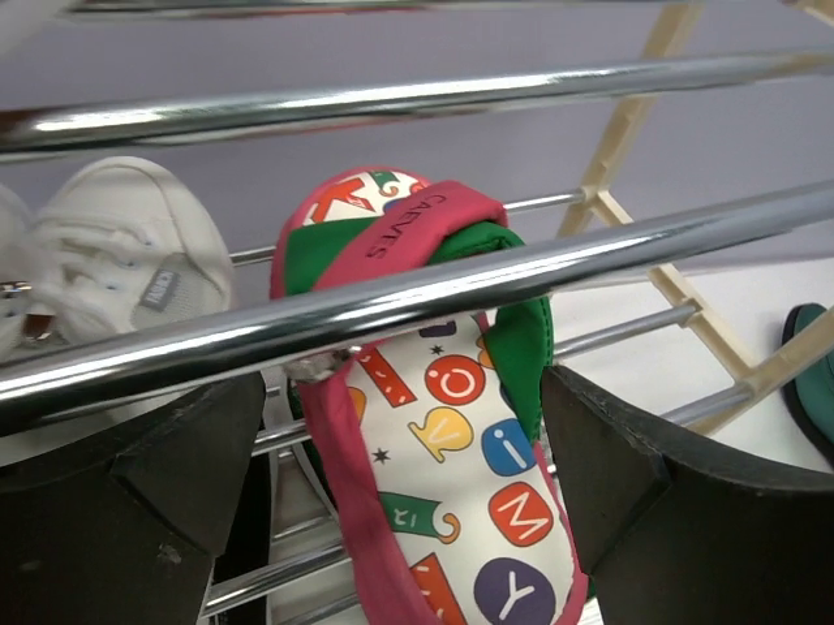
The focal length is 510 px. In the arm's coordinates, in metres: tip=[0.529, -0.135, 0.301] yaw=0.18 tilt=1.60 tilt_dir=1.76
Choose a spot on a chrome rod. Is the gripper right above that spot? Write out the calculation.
Chrome rod: pixel (172, 126)
Where the gripper would land: (386, 456)
Offset right in the picture ≈ -0.053 m
Offset up in the picture ≈ 0.008 m
Picture right, in the arm's axes = (cos(yaw), sin(yaw)) = (cos(0.18), sin(0.18)) = (0.984, 0.179)
Picture up, in the arm's axes = (-sin(yaw), cos(yaw)) = (-0.179, 0.984)
Move = offset right × picture right + offset up × picture up = -0.053 × (0.984, 0.179) + 0.008 × (-0.179, 0.984) = (-0.054, -0.002) m
Target = tip + move = (0.529, -0.135) + (-0.054, -0.002) = (0.475, -0.137) m
Length of the move = √((-0.054)² + (-0.002)²) = 0.054 m
Lined up (within 0.02 m)? 0.054 ≥ 0.02, so no
